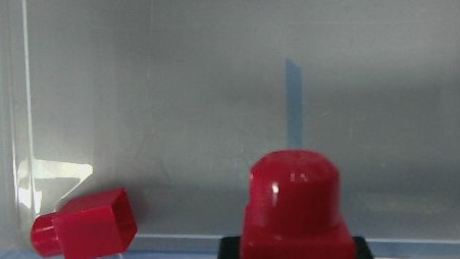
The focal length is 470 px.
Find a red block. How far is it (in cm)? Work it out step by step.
Pixel: (93, 226)
Opposite edges: (76, 198), (89, 258)
Apparent size = sqrt((89 - 76)^2 + (258 - 198)^2) = 61 px
Physical size ≈ 3.7 cm
Distance from the camera = focal length * physical size / apparent size = 470 * 3.7 / 61 = 28.5 cm
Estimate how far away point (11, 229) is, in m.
0.310
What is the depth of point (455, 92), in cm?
29.6
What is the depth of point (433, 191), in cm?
30.4
